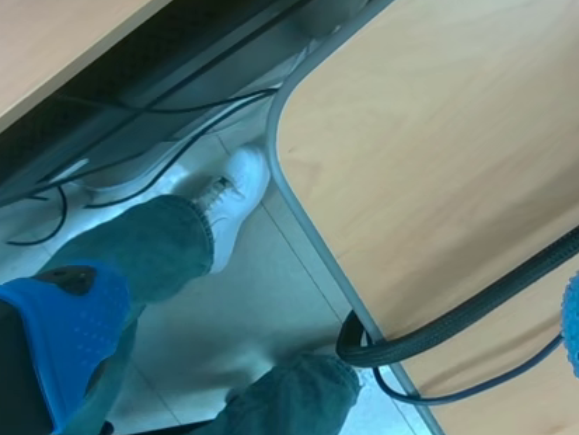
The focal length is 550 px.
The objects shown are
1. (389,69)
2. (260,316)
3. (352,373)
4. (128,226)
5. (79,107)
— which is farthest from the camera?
(260,316)

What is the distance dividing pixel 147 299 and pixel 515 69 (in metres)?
0.715

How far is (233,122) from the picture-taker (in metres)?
1.101

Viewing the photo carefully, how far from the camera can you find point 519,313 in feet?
1.136

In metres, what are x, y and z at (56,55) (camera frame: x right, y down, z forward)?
(-0.148, -0.103, 0.361)

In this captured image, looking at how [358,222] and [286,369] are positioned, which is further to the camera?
[286,369]

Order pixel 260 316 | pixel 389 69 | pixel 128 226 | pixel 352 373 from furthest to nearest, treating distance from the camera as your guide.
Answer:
pixel 260 316 > pixel 352 373 > pixel 128 226 > pixel 389 69

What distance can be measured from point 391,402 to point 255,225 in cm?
47.5

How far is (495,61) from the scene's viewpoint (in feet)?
1.064

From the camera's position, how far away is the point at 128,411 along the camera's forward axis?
1.243 metres

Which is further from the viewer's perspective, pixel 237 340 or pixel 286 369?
pixel 237 340

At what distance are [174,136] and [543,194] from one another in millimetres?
843

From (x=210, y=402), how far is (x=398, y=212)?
0.998 meters

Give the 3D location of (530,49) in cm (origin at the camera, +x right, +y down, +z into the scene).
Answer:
(13.8, -9.6, 32.2)

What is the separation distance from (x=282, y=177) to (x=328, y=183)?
29mm

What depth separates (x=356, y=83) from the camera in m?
0.335

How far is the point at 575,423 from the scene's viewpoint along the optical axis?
35.5 centimetres

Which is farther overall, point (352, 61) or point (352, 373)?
point (352, 373)

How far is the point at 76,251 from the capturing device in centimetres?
84.2

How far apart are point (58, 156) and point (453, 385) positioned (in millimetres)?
460

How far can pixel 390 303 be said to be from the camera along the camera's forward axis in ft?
1.179

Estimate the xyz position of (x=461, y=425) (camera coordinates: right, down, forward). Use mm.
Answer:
(119, 143, 366)

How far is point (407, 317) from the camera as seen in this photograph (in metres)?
0.360
